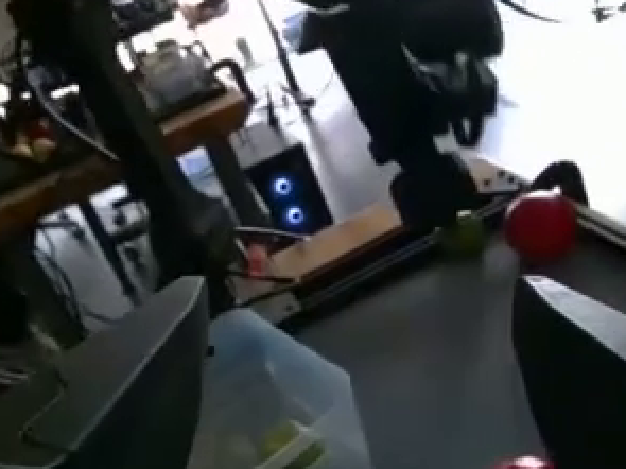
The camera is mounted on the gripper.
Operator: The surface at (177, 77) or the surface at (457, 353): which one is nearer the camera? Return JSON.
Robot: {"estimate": "surface at (457, 353)"}
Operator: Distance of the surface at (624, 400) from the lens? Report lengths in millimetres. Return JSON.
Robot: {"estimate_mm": 76}
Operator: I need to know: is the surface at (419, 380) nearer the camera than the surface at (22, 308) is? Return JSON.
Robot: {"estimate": true}
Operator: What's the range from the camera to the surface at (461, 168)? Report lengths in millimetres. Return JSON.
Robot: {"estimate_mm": 543}
